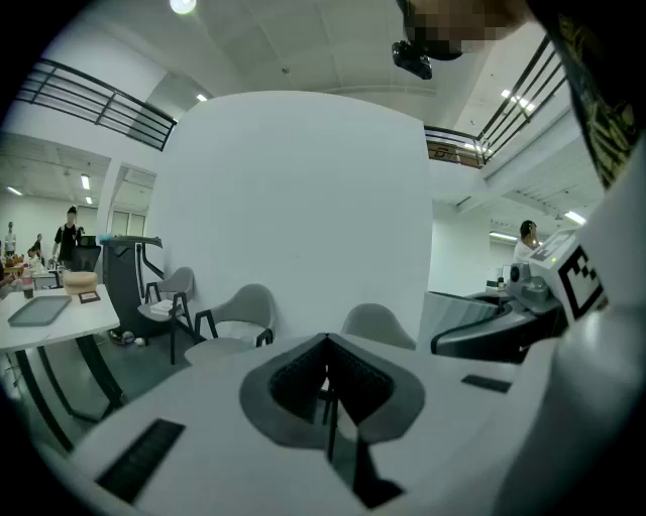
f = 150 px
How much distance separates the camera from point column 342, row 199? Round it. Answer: Its depth is about 89 cm.
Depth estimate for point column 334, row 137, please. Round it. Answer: That's 90 cm.
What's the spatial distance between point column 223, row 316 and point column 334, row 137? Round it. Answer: Just about 146 cm.
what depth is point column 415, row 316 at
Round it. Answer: That's 78 cm.
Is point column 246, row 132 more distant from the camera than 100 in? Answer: no
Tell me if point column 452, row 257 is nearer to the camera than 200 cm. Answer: no
